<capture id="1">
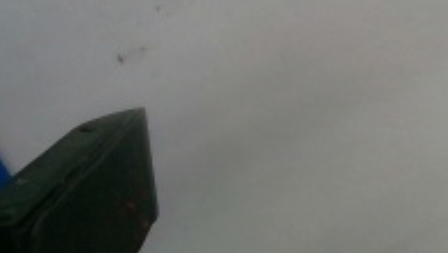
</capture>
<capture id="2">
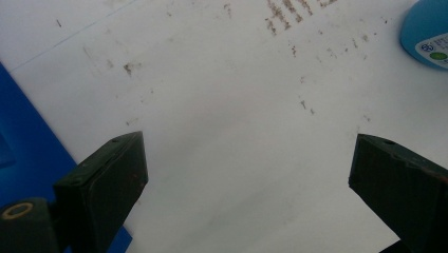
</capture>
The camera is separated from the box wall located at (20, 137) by 17 centimeters.
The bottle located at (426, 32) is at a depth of 19 centimeters.
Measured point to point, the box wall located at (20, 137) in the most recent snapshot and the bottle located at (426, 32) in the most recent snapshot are 33 centimeters apart.
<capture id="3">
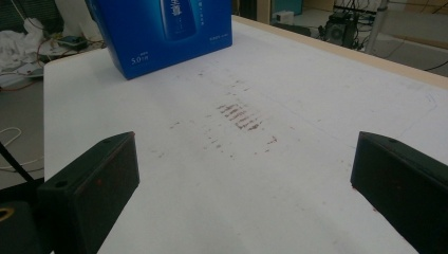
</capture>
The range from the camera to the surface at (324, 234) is 14 centimeters.
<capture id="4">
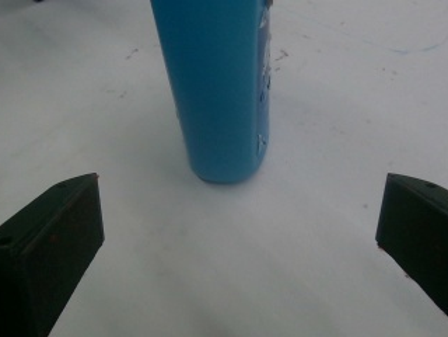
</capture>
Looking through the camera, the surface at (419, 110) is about 25 centimeters away.
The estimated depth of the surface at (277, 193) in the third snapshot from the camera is 16 centimeters.
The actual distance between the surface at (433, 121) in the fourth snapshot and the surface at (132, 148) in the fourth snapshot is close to 25 centimeters.
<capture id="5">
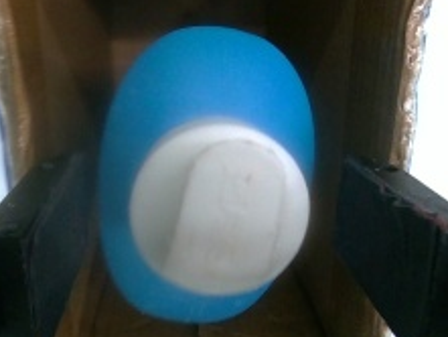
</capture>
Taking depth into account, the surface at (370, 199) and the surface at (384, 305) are 2 centimeters apart.
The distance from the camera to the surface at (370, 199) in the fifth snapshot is 10 centimeters.
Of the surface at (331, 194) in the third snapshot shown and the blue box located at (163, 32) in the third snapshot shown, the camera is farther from the blue box located at (163, 32) in the third snapshot shown.
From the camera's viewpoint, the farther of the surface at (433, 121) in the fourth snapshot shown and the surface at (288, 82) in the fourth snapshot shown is the surface at (288, 82) in the fourth snapshot shown.
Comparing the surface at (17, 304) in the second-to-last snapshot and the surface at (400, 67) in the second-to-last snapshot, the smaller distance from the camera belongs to the surface at (17, 304) in the second-to-last snapshot.
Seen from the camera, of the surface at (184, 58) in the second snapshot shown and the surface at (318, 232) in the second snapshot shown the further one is the surface at (318, 232) in the second snapshot shown.
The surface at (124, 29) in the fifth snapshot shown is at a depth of 26 centimeters.
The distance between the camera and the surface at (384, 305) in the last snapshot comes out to 9 centimeters.
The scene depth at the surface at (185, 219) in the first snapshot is 19 centimeters.
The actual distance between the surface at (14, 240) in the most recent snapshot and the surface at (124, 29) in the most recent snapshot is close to 22 centimeters.
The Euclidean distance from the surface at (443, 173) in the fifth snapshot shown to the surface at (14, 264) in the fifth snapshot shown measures 30 centimeters.
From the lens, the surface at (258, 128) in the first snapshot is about 18 centimeters away.
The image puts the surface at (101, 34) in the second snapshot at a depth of 17 centimeters.
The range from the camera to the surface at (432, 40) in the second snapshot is 19 centimeters.
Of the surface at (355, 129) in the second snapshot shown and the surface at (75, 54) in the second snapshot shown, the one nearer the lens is the surface at (75, 54) in the second snapshot shown.
